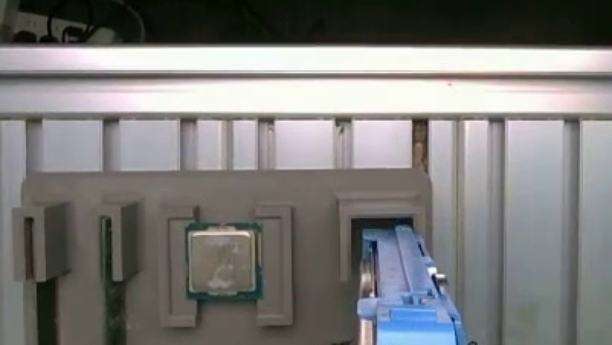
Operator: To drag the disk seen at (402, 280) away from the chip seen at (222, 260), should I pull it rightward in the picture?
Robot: yes
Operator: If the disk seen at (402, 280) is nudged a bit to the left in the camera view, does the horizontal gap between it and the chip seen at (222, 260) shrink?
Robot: yes
